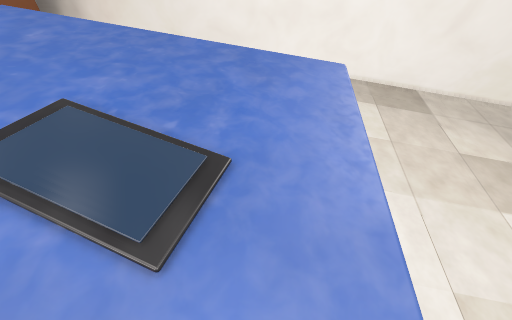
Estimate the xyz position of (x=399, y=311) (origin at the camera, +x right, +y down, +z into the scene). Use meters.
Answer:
(0.132, 0.140, 0.207)

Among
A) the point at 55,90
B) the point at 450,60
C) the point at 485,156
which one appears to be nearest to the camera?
the point at 55,90

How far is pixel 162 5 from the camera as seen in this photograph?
2.102 m

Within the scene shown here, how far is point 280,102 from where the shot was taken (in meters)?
0.433

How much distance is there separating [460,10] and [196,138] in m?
2.548

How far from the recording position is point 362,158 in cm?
34.7

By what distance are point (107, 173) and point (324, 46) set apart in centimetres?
232.3

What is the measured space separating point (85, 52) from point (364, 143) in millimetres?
601

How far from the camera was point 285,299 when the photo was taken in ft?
0.667

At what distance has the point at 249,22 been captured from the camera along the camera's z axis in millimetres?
2091

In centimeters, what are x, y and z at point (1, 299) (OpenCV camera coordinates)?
(-20.6, 11.3, 18.2)

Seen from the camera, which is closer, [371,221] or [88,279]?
[88,279]

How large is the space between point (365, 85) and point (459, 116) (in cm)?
84.2

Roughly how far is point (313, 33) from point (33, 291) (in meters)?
2.390

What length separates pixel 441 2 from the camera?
5.847 ft

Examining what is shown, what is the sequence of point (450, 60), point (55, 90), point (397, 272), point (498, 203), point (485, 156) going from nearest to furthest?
point (397, 272), point (55, 90), point (498, 203), point (485, 156), point (450, 60)

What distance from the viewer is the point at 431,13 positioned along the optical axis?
1840mm

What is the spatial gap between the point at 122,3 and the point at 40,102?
2.457 m

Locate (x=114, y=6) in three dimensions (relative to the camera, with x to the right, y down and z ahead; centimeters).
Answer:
(-137.1, -148.8, 217.2)

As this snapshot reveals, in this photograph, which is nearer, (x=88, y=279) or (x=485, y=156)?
(x=88, y=279)

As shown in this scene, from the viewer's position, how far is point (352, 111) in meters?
0.439

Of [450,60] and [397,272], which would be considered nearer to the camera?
[397,272]

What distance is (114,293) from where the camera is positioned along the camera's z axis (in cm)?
19.3
